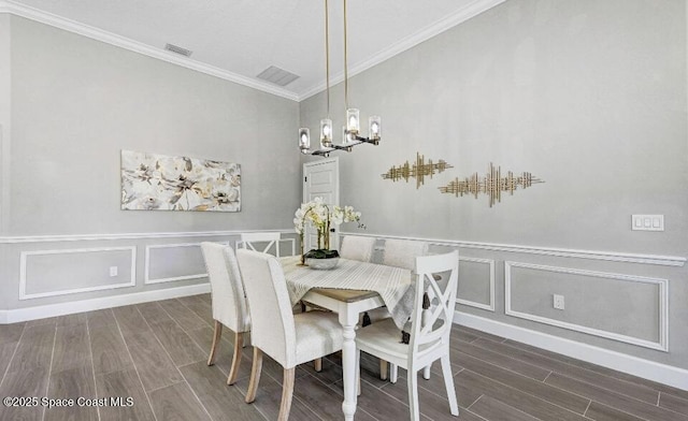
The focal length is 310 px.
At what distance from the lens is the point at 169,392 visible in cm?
204

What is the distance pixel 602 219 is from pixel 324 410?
2492mm

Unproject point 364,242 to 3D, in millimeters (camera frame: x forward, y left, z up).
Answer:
(3104, -211, -318)

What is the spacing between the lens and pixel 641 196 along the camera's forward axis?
225cm

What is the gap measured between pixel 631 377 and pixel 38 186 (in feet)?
18.7

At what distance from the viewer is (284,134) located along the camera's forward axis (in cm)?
542

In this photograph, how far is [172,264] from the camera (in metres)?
4.22

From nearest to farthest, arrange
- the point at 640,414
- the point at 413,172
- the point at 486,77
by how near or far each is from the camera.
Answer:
the point at 640,414, the point at 486,77, the point at 413,172

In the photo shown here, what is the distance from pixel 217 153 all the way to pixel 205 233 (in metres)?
1.22

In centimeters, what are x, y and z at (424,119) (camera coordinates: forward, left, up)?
(363, -94, 107)

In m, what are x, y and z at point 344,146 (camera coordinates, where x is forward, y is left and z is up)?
(2.73, 0.00, 0.56)

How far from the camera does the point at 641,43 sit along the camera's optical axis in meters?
2.26

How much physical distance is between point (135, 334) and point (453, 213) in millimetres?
3409

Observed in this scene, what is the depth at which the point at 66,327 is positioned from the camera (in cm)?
313

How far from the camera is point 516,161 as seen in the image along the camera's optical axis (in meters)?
2.88

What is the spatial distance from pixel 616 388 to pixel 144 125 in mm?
5357

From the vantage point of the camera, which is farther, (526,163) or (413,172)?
(413,172)

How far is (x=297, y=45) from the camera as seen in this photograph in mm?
3918

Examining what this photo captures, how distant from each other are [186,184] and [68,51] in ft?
6.24

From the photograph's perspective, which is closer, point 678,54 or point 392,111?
point 678,54

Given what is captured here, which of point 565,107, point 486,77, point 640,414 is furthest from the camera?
point 486,77

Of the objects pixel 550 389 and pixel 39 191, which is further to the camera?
pixel 39 191

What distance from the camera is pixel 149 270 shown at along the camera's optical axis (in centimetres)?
404
